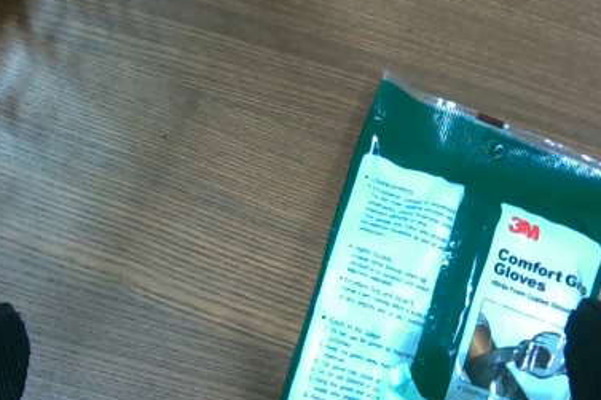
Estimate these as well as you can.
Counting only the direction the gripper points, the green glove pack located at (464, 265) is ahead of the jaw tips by 12.0 cm.
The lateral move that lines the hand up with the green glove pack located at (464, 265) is 7.7 cm to the right.
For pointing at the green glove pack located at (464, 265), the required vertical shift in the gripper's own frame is down.
